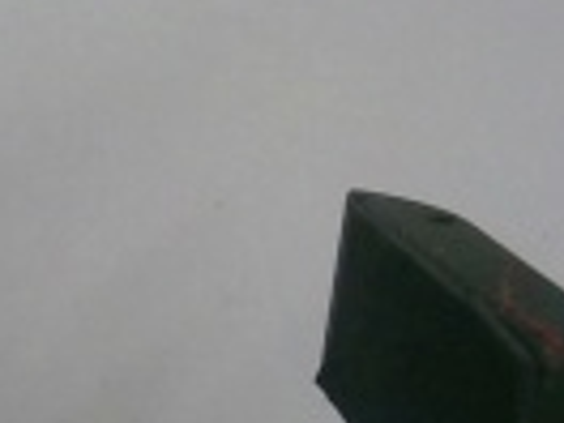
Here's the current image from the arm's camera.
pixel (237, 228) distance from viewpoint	19.0 cm
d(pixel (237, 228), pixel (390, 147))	4.3 cm
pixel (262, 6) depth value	22.1 cm
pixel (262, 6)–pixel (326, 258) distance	6.3 cm
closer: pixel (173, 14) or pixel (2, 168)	pixel (2, 168)
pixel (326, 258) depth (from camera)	19.5 cm
